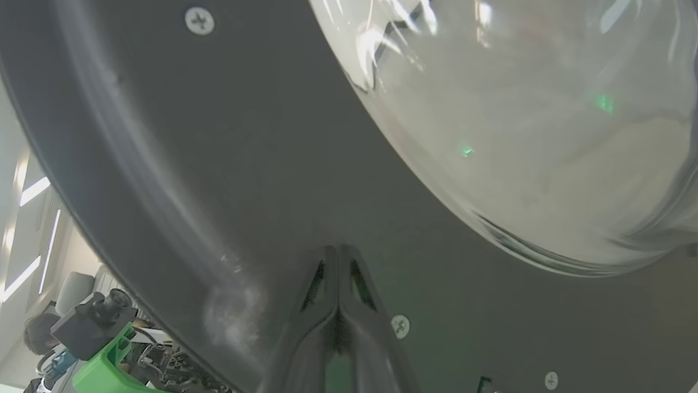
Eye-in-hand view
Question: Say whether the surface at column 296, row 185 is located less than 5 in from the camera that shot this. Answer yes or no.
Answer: Yes

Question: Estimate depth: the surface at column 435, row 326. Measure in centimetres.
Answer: 10.1 cm

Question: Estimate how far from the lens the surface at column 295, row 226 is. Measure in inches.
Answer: 3.4 in

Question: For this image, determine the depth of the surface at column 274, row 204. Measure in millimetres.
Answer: 87 mm

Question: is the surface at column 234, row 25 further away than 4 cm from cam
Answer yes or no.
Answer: Yes

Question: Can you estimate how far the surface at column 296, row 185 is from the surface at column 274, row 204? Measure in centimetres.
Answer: 0.7 cm

